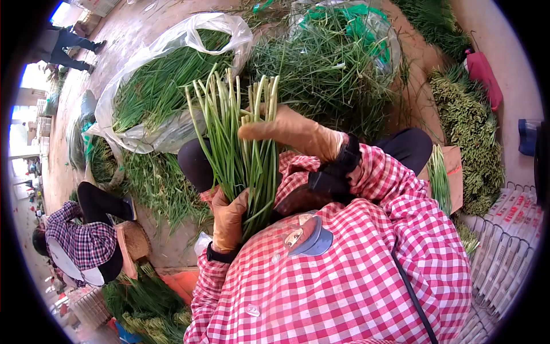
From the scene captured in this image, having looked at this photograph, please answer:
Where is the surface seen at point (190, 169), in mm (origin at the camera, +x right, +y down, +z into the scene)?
(-187, 7, 340)

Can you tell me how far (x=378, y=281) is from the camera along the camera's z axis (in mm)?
119

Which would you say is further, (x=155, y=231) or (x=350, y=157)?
(x=155, y=231)

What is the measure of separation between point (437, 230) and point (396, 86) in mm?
850

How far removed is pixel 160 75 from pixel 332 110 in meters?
0.633

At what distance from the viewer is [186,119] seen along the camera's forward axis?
20.82 inches

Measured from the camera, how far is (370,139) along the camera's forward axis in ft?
2.349

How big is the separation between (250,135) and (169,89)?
45.8 cm

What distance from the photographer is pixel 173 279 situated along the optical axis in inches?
33.71

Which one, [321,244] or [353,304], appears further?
[321,244]

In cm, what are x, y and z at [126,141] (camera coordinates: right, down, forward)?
(-54.6, -9.0, 45.4)

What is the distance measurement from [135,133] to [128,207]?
0.703 metres

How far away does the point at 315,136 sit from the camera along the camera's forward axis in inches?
9.43

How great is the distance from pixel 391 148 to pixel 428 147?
0.111 m

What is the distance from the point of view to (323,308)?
11.4 centimetres

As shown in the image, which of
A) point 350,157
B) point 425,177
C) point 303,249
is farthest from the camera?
point 425,177

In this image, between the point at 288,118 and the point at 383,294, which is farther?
the point at 288,118

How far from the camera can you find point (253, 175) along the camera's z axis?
257mm

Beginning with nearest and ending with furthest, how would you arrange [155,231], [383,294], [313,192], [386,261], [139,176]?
1. [383,294]
2. [386,261]
3. [313,192]
4. [139,176]
5. [155,231]

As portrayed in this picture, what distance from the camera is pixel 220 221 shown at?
272 millimetres

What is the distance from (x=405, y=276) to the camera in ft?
0.355

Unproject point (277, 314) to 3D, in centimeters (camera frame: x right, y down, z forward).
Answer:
(-0.2, 14.1, 12.4)

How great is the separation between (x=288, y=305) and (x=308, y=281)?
3.4 centimetres
